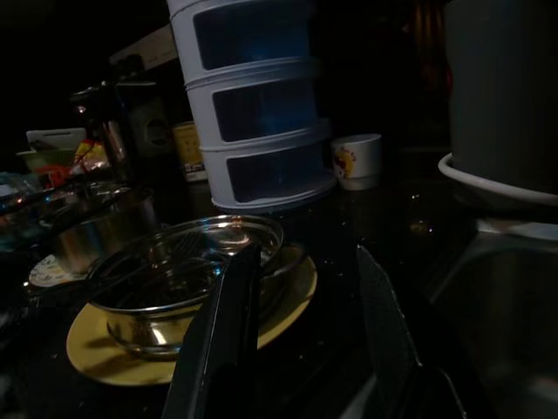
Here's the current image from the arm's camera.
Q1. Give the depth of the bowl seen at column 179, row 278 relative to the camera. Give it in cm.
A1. 34.4

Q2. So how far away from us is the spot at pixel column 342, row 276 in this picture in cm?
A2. 34.5

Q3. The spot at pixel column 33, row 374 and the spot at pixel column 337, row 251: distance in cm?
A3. 29.8

